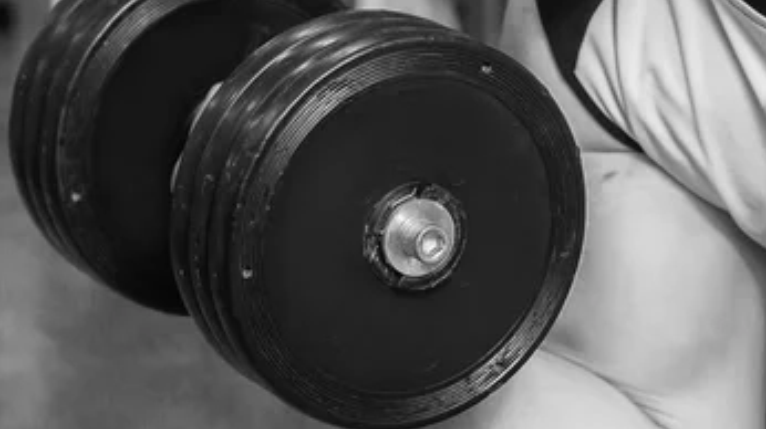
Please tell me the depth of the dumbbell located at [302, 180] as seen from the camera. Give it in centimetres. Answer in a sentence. Seen from the camera, the dumbbell located at [302, 180] lies at a depth of 152.5 cm.
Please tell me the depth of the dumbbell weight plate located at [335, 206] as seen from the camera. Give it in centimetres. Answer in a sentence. Seen from the camera, the dumbbell weight plate located at [335, 206] lies at a depth of 153.8 cm.
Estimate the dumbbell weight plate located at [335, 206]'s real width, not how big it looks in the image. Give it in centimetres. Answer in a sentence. Width-wise, the dumbbell weight plate located at [335, 206] comes in at 20.4 cm.
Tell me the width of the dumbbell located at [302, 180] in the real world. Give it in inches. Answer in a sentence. The dumbbell located at [302, 180] has a width of 7.6 in.
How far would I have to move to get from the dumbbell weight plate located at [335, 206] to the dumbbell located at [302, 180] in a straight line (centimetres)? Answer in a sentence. The 3D distance between the dumbbell weight plate located at [335, 206] and the dumbbell located at [302, 180] comes to 2.4 cm.
